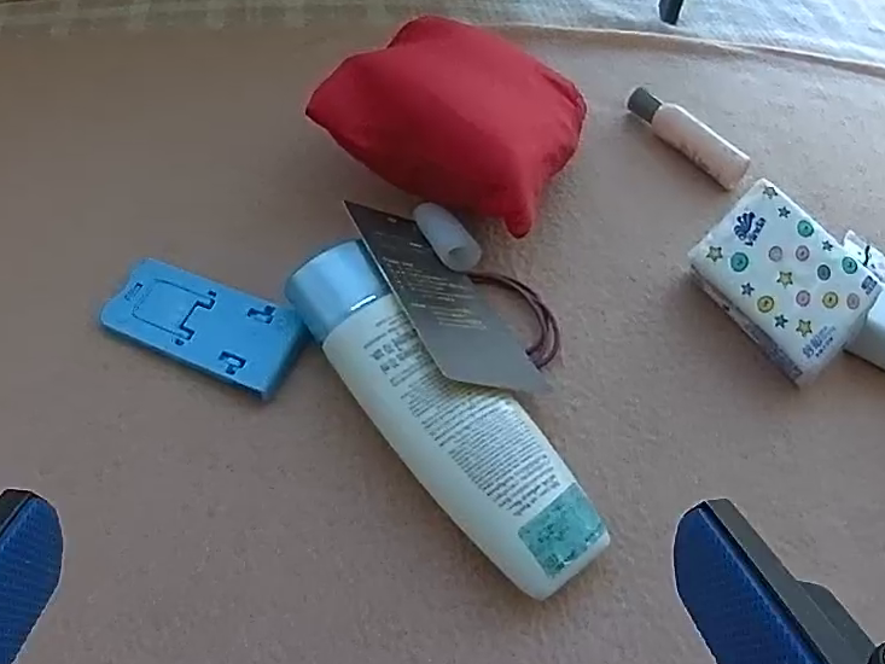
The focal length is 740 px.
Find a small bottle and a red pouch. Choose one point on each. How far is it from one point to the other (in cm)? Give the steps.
Small bottle: pixel (476, 449), depth ≈ 22.8 cm
Red pouch: pixel (456, 117), depth ≈ 28.8 cm
Gap in the image plane ≈ 11.8 cm
Depth gap = 28.8 - 22.8 = 6.0 cm
Straight-line distance = √(gap in the image plane² + depth gap²) = √(11.8² + 6.0²) = 13.2 cm
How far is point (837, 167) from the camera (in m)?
0.363
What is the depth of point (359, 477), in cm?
24.8
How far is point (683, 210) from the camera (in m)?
0.333
